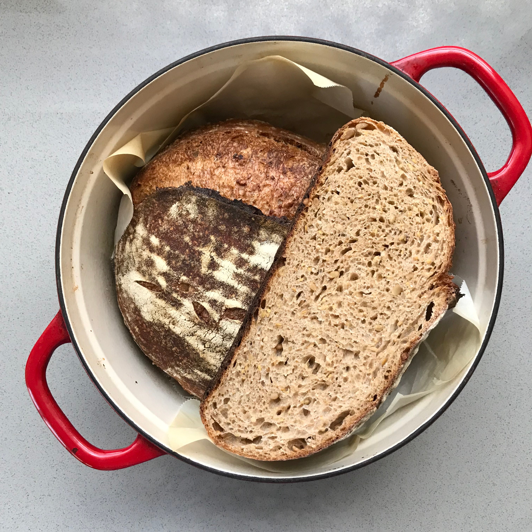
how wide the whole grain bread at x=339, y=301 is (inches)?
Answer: 3.7 inches
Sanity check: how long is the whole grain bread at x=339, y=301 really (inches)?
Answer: 7.7 inches
